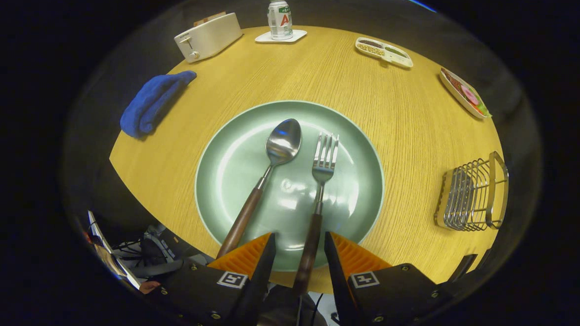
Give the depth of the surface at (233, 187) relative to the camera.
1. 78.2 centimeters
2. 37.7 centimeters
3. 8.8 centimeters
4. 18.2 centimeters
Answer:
4
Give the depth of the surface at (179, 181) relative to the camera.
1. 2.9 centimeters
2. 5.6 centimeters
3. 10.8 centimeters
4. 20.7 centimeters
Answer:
4
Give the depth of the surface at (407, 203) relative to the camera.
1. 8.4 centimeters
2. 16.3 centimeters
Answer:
2
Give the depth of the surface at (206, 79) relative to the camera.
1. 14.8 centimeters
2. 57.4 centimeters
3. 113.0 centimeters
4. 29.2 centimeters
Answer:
4
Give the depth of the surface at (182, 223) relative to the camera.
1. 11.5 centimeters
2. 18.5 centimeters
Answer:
2
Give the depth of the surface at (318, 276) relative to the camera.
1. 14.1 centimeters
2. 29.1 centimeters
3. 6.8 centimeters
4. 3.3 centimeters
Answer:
1
